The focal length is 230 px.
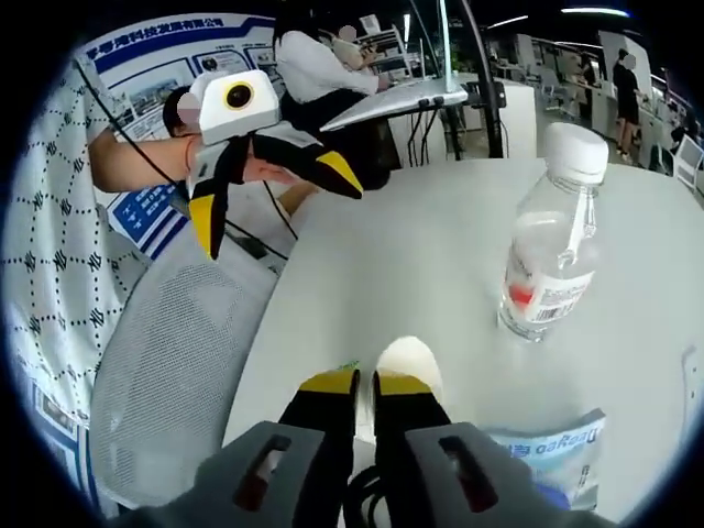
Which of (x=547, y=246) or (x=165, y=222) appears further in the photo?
(x=165, y=222)

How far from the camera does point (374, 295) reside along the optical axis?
0.857 ft

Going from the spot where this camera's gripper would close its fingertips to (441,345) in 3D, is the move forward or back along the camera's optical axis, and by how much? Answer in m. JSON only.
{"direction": "forward", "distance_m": 0.070}

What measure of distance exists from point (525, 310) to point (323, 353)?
19.3 centimetres

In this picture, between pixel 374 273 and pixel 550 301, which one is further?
pixel 374 273

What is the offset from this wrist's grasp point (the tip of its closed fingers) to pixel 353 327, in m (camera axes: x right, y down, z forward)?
(-0.022, 0.008, 0.114)

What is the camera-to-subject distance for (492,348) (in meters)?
0.177

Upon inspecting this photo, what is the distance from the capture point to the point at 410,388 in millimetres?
87

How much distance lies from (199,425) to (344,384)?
10.30 inches

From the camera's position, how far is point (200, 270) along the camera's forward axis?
25.4cm

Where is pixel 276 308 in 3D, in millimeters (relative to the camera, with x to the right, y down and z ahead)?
(-117, 56, 296)

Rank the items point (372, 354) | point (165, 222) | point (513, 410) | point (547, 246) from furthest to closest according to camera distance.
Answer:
point (165, 222)
point (372, 354)
point (513, 410)
point (547, 246)

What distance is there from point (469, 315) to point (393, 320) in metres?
0.077

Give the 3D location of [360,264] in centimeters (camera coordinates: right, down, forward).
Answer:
(-0.4, -0.3, 30.1)

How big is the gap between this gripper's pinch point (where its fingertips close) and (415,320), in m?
0.105

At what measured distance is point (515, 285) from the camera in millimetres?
124

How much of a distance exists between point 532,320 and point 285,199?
2.443ft

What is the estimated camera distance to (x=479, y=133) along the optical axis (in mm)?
2080

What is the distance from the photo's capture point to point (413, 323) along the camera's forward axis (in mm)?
222

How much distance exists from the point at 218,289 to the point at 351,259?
19.2 cm

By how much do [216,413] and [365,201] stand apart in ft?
1.329

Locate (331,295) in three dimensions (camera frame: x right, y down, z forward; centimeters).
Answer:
(-3.9, 3.4, 28.2)

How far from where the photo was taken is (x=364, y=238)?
334 millimetres

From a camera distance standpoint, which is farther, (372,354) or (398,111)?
(398,111)

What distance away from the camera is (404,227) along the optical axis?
0.323m

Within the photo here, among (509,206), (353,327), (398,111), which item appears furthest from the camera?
(398,111)

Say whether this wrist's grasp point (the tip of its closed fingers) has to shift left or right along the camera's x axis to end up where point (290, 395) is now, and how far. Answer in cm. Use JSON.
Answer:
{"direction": "left", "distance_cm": 8.6}
